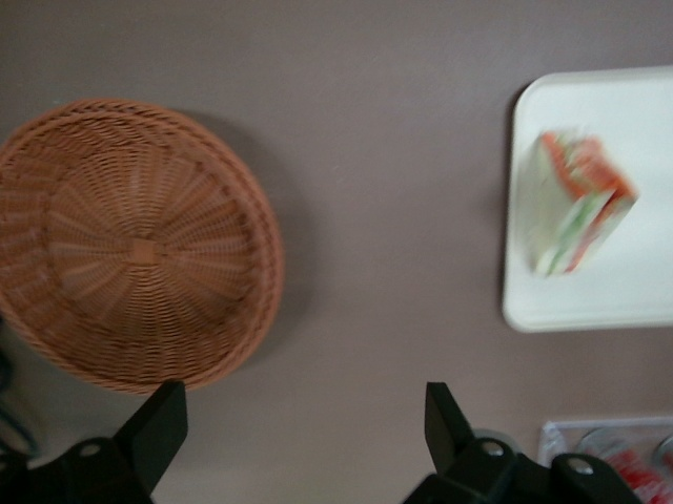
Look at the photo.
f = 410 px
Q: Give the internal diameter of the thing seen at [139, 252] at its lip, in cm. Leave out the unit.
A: 27
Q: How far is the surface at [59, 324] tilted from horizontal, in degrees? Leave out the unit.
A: 58
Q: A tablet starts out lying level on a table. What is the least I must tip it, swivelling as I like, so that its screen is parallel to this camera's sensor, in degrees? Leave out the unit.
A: 15
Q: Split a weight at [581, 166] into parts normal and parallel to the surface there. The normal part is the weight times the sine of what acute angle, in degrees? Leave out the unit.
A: 19
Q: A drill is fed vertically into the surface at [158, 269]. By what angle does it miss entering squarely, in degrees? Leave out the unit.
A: 2
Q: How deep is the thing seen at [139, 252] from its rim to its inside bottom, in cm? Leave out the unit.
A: 4
